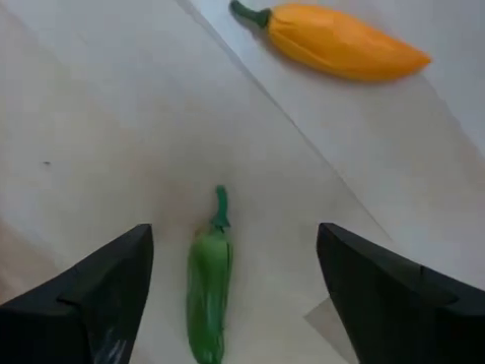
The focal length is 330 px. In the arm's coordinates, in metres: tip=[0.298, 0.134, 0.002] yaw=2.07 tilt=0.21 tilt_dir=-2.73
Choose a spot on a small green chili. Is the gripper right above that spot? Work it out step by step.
Small green chili: pixel (210, 278)
Spot straight below the gripper: (234, 233)
Gap right in the image ~ -0.009 m
Gap up in the image ~ -0.014 m
Image right, in the arm's axes = (cos(yaw), sin(yaw)) = (cos(2.07), sin(2.07)) = (-0.479, 0.878)
Image up, in the arm's axes = (-sin(yaw), cos(yaw)) = (-0.878, -0.479)
Move = gap right * image right + gap up * image up = -0.009 * (-0.479, 0.878) + (-0.014) * (-0.878, -0.479) = (0.017, -0.001) m
Target = tip + move = (0.298, 0.134) + (0.017, -0.001) = (0.315, 0.133) m
Distance to move = sqrt(0.017**2 + (-0.001)**2) = 0.017 m
Lined up (within 0.02 m)? 0.017 < 0.02, so yes
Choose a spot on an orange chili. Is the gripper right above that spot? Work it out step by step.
Orange chili: pixel (343, 42)
Spot straight below the gripper: (234, 233)
Gap right in the image ~ 0.030 m
Gap up in the image ~ 0.062 m
Image right, in the arm's axes = (cos(yaw), sin(yaw)) = (cos(2.07), sin(2.07)) = (-0.479, 0.878)
Image up, in the arm's axes = (-sin(yaw), cos(yaw)) = (-0.878, -0.479)
Move = gap right * image right + gap up * image up = 0.030 * (-0.479, 0.878) + 0.062 * (-0.878, -0.479) = (-0.069, -0.003) m
Target = tip + move = (0.298, 0.134) + (-0.069, -0.003) = (0.229, 0.131) m
Distance to move = sqrt((-0.069)**2 + (-0.003)**2) = 0.069 m
Lined up (within 0.02 m)? 0.069 >= 0.02, so no
